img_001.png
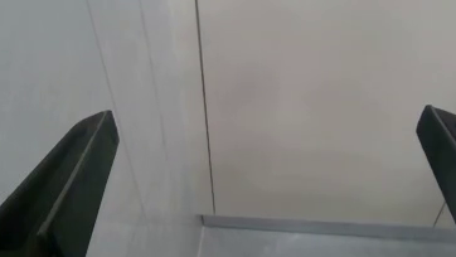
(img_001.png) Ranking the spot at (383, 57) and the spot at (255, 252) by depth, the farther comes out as the spot at (255, 252).
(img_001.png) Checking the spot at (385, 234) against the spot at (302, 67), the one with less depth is the spot at (302, 67).
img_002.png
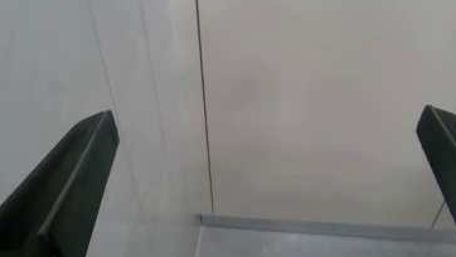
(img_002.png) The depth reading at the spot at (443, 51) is 51.4cm.
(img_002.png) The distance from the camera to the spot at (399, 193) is 69.5cm.
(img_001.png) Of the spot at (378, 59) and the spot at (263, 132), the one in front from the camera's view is the spot at (378, 59).
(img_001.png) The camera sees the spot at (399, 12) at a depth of 49.0cm.
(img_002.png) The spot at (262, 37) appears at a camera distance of 53.0cm.
